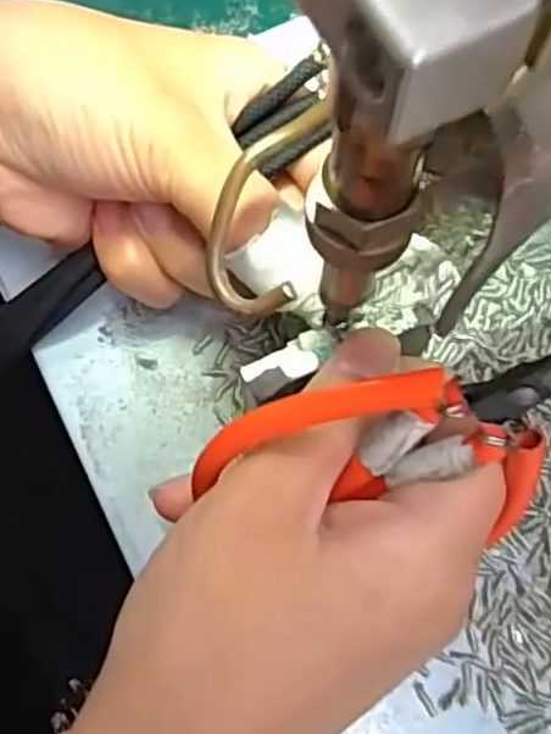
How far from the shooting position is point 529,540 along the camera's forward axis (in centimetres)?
21.9

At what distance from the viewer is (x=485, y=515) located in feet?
0.536

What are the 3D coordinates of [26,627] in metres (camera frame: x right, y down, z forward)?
(-0.109, 0.114, 0.343)

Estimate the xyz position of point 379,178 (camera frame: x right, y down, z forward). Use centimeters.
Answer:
(1.6, -2.8, 12.3)

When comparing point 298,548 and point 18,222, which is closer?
point 298,548

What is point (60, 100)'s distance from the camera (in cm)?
18.1

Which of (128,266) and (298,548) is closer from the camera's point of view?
(298,548)

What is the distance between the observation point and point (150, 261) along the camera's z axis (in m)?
0.208

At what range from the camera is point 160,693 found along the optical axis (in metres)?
0.149

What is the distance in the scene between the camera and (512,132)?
0.414 feet

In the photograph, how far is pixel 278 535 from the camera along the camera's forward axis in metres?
0.153

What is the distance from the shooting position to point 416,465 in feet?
0.546

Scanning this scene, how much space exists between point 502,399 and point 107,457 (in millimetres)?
122

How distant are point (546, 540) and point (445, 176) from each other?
0.111 m

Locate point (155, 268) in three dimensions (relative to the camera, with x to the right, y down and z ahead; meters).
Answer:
(-0.031, -0.025, 0.210)

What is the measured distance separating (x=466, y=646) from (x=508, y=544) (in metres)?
0.030

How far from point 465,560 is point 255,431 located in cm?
5.0

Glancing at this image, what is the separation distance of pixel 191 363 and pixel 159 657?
0.336 ft

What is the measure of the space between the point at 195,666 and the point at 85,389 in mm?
106

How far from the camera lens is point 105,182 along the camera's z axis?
19.0cm
